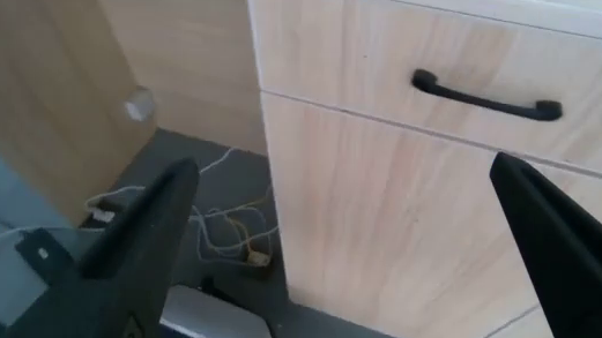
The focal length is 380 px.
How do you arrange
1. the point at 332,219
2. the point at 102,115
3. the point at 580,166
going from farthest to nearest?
the point at 102,115 → the point at 332,219 → the point at 580,166

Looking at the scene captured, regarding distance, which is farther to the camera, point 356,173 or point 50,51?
point 50,51

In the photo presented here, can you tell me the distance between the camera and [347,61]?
352 mm

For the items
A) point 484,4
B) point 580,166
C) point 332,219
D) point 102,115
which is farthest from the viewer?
point 102,115

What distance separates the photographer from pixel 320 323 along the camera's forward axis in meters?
1.06

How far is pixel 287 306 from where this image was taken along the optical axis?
3.606 ft

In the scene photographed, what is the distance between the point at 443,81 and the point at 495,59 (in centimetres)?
4.6

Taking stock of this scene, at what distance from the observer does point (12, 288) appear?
3.933 feet

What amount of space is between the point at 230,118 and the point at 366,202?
87.0 centimetres

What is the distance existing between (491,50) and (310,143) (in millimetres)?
233

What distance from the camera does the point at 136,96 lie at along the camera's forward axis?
1334 millimetres

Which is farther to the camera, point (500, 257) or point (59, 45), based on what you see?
point (59, 45)

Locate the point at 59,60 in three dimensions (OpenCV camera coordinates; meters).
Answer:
(-0.651, -0.293, 1.054)

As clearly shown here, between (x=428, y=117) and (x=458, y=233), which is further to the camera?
(x=458, y=233)

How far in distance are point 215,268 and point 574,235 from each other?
1181 mm

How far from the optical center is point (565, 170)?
1.204ft

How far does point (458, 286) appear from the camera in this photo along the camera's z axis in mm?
664

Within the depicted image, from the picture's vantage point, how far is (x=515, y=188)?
10.8cm

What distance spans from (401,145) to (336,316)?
799 mm

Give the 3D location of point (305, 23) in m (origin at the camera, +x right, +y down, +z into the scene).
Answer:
(0.005, -0.127, 0.334)

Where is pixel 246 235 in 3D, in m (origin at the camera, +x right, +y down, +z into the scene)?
(-0.175, 0.220, 1.229)

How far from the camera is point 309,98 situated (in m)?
0.41

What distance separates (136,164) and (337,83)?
1235 mm
